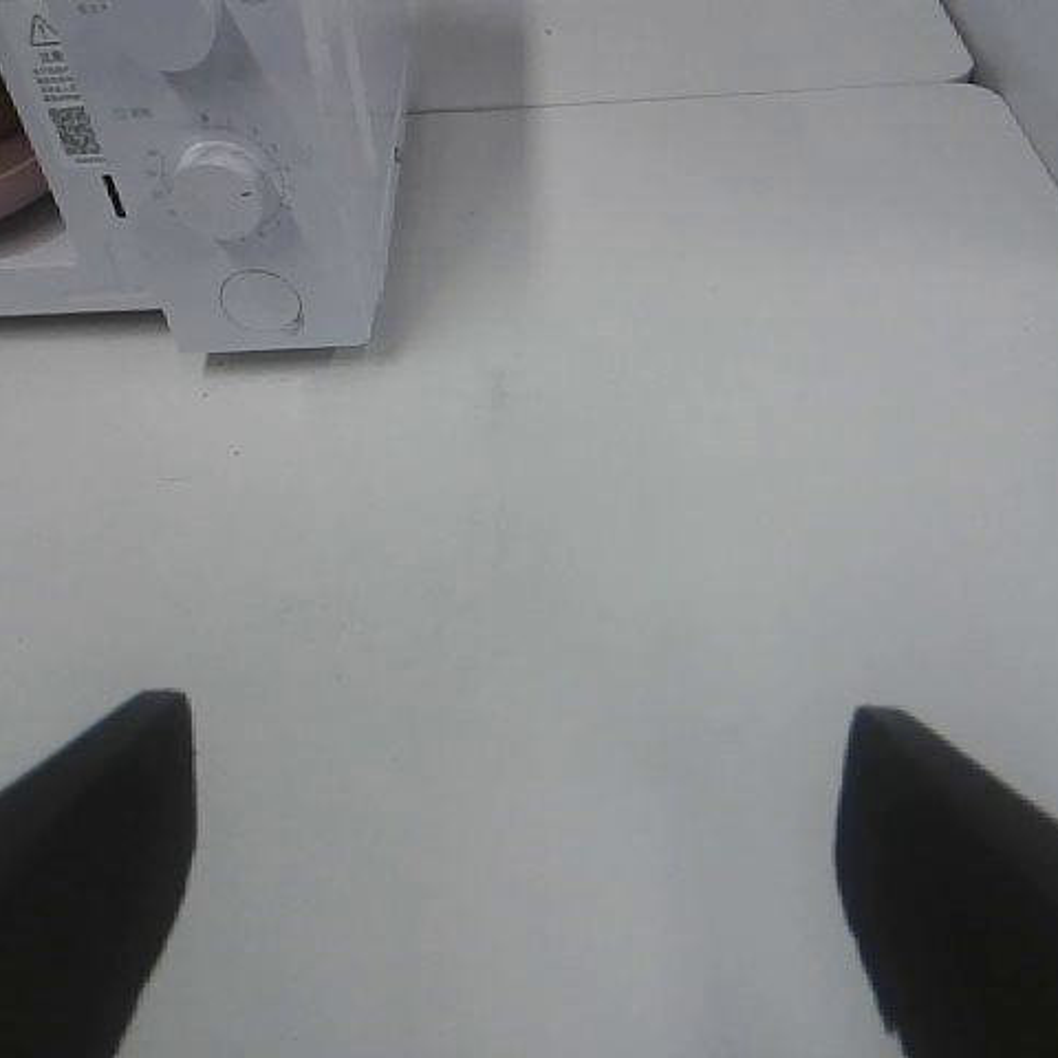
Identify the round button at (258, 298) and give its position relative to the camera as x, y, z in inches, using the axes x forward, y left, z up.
(19.4, 4.7, 3.3)
